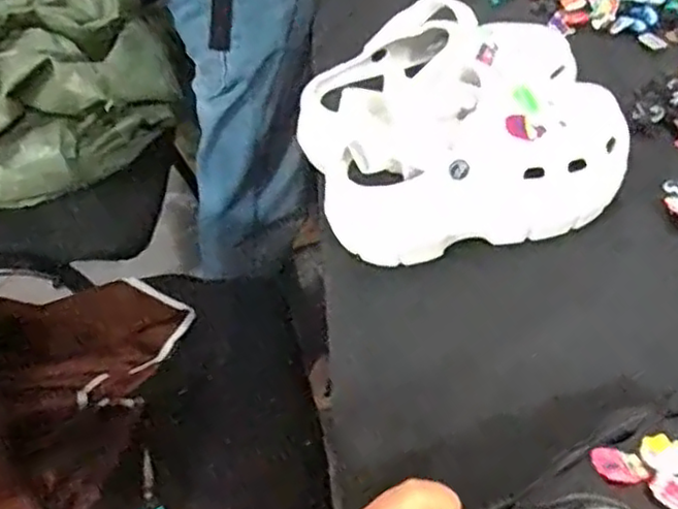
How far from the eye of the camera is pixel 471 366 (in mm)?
488

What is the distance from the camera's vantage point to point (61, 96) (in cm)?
104.6

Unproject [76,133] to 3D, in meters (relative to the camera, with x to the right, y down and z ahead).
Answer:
(-0.424, -0.195, 1.136)

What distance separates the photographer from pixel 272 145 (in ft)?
3.430

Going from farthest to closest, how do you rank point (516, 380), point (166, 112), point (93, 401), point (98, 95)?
point (166, 112) > point (98, 95) > point (93, 401) > point (516, 380)

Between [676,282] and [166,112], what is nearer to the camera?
[676,282]

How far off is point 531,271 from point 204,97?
0.593 meters

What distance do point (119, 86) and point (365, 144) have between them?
760mm

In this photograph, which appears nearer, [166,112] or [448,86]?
[448,86]

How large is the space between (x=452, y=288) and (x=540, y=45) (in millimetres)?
242

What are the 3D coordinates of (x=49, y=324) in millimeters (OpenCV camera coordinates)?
(-354, 86, 860)

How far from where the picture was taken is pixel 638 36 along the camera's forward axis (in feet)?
2.371

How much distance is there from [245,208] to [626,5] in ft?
2.040

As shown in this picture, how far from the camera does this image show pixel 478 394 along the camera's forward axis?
0.475m

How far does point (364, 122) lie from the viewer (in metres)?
0.524

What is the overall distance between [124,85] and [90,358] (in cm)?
49.8

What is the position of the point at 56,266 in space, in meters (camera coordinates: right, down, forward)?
(-0.467, 0.020, 1.162)

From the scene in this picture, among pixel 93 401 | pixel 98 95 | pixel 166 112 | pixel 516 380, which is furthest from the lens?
pixel 166 112

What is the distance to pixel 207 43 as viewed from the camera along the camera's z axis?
898mm

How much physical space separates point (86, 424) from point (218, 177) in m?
0.411

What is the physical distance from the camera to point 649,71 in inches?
26.82

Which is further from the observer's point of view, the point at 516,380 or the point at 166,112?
the point at 166,112

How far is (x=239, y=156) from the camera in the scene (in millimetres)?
1045
